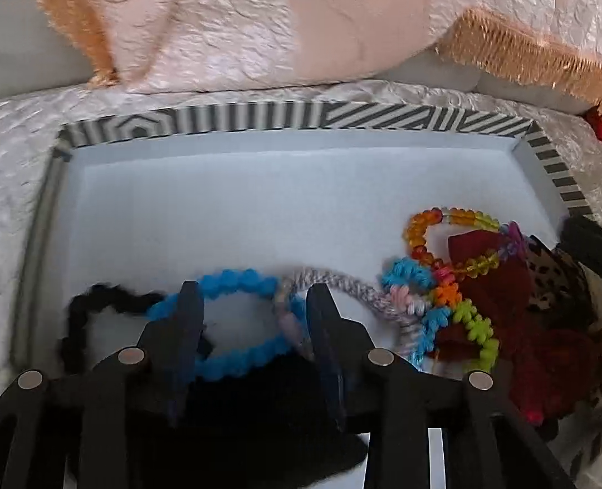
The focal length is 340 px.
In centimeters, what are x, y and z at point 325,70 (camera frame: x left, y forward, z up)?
(-2.1, 22.9, 12.7)

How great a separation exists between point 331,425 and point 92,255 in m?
0.13

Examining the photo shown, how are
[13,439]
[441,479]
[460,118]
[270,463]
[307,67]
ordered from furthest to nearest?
[307,67] → [460,118] → [441,479] → [270,463] → [13,439]

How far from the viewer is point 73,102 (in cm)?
21.3

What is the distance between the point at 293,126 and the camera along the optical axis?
18.4 centimetres

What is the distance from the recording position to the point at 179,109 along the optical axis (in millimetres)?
158

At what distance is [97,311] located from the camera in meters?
0.14

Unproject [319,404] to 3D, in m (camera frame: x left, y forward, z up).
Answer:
(-0.008, 0.114, -0.057)

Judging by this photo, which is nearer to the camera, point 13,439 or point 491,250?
point 13,439

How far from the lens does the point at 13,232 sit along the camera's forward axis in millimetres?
148

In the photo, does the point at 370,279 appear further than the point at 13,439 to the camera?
Yes

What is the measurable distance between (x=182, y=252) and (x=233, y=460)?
100 mm

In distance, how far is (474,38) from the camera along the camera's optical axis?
0.725ft

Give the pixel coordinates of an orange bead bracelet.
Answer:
(429,232)

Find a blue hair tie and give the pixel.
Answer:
(235, 280)

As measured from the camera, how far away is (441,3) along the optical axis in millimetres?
186

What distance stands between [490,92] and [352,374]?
33.2cm

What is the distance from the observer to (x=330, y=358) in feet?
0.28

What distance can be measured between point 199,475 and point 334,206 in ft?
0.47
